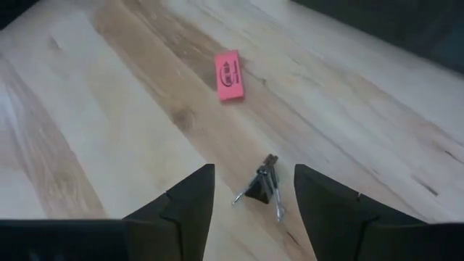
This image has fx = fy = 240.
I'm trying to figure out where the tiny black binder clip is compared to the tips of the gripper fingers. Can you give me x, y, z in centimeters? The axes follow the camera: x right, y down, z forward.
(0.7, 1.4, 3.1)
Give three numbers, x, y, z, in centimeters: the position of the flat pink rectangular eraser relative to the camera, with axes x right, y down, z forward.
(-0.2, -4.7, 19.7)
